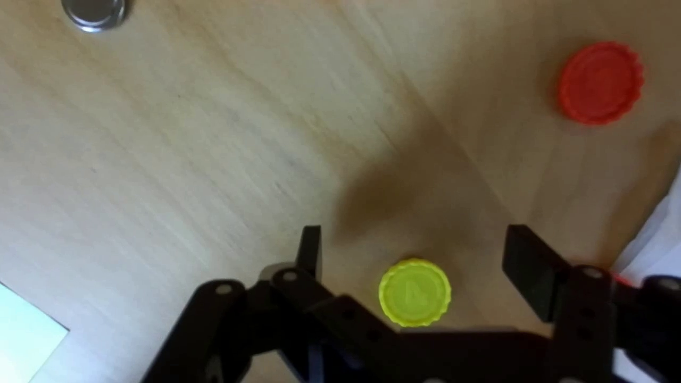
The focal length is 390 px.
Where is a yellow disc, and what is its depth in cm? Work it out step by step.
Position in the image: (415, 293)
Endpoints: (378, 292), (451, 292)
Size in pixels = 451 - 378 = 73 px
Actual size: about 3.3 cm
Distance = focal length * actual size / size in pixels = 390 * 3.3 / 73 = 17.6 cm
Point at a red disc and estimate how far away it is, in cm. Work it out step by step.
Position in the image: (601, 83)
Endpoints: (599, 41), (599, 124)
Size in pixels = 124 - 41 = 83 px
Actual size: about 3.2 cm
Distance = focal length * actual size / size in pixels = 390 * 3.2 / 83 = 15.0 cm
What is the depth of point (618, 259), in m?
0.177
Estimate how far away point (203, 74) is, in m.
0.157
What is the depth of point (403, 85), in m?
0.159
